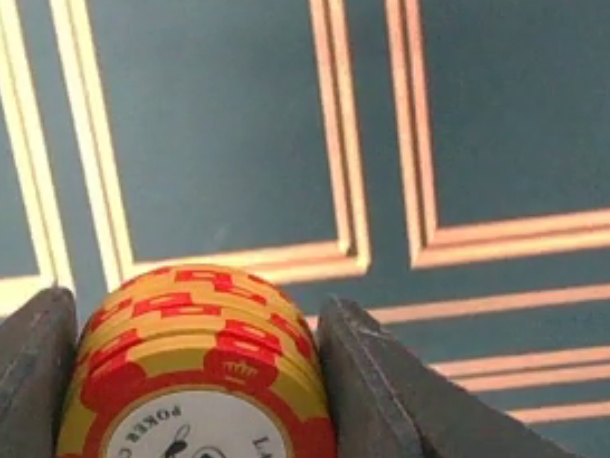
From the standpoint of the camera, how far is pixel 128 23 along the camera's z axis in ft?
0.80

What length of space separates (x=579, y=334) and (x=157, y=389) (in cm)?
19.2

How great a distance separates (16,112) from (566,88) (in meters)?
0.16

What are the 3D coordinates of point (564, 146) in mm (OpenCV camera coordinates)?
(73, -24, 259)

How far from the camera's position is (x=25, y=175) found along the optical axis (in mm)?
255

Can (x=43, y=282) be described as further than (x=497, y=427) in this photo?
Yes

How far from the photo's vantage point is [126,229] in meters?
0.26

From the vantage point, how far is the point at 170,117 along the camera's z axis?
9.90 inches

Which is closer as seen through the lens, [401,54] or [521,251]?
[401,54]

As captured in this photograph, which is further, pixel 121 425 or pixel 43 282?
pixel 43 282

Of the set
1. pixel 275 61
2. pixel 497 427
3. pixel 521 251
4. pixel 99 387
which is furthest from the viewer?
pixel 521 251

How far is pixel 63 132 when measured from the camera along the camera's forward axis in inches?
9.90

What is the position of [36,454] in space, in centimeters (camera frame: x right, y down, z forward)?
(-3.4, 2.9, 11.1)

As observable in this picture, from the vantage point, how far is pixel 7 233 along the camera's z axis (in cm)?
26.1

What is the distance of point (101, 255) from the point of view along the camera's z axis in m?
0.26

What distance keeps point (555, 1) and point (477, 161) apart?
0.05 metres

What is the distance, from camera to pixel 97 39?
0.24 meters

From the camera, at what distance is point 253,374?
0.12 metres

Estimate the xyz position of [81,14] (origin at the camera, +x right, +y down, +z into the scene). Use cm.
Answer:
(-6.3, -6.0, 24.1)

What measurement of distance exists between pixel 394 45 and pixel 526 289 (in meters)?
0.08

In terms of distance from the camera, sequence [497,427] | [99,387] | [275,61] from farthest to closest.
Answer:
[275,61], [99,387], [497,427]

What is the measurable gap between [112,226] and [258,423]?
153 mm
